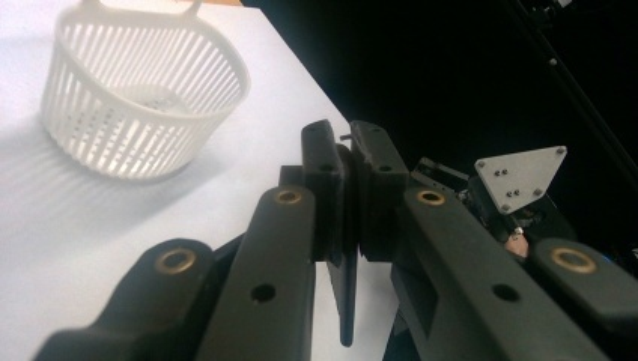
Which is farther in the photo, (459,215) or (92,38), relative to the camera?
(92,38)

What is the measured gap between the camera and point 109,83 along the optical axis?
276 millimetres

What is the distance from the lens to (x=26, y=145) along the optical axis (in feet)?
0.740

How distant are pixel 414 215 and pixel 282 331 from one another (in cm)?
4.1

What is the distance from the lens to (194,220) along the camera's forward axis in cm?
28.6

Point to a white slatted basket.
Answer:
(142, 98)

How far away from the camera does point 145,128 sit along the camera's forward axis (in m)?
0.208

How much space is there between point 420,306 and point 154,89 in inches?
12.71

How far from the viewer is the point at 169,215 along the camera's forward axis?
27.1 centimetres

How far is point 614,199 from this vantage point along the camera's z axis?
1.078 m

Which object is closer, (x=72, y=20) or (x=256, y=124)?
(x=72, y=20)

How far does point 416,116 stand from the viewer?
3.886 ft

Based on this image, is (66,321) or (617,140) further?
(617,140)

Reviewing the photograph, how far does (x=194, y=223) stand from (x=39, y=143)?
123mm

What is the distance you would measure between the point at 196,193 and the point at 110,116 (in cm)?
11.5

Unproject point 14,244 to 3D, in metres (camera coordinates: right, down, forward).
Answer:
(-0.183, 0.038, 0.194)

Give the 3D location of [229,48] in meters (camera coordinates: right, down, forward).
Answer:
(-0.080, -0.118, 0.292)

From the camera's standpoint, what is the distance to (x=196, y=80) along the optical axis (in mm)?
310
